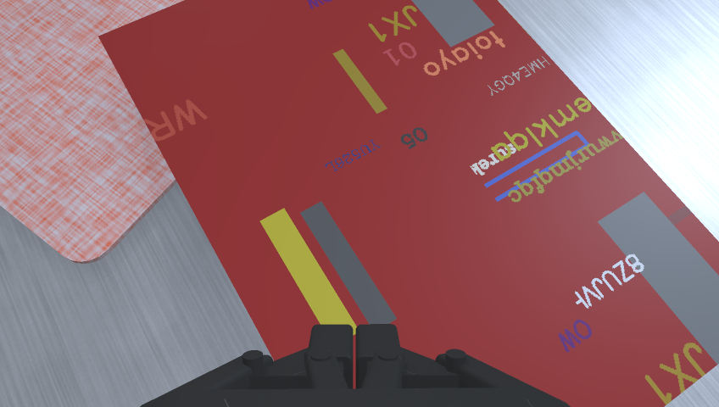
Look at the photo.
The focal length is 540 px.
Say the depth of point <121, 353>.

211 mm

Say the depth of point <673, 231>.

200 mm

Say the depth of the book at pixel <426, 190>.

204 mm

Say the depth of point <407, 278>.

190 mm

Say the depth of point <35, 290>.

220 mm

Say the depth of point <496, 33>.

235 mm

